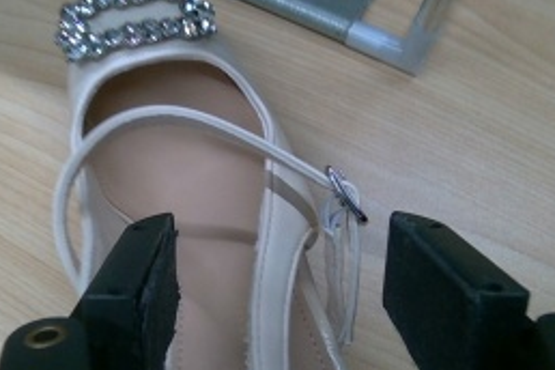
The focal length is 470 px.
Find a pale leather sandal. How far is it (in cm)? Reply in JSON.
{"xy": [181, 153], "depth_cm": 18.7}
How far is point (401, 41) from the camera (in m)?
0.202
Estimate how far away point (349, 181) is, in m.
0.194
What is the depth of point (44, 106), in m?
0.206
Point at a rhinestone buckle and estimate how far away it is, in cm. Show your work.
Position in the image: (82, 44)
Edge pixels: (56, 32), (206, 2)
Size in pixels = √((206 - 56)² + (32 - 2)²) = 153 px
True size ≈ 5.5 cm
Depth = focal length · true size / size in pixels = 470 · 5.5 / 153 = 16.9 cm
